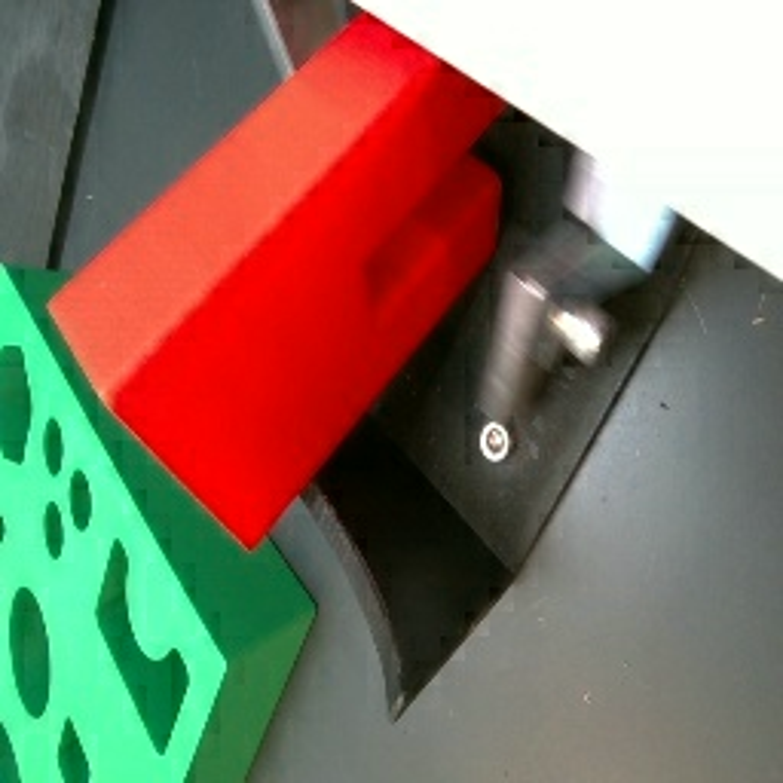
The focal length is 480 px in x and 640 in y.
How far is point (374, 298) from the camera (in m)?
0.11
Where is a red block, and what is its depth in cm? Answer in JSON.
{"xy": [249, 319], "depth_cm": 8.7}
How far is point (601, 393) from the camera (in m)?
0.14
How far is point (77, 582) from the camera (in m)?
0.22
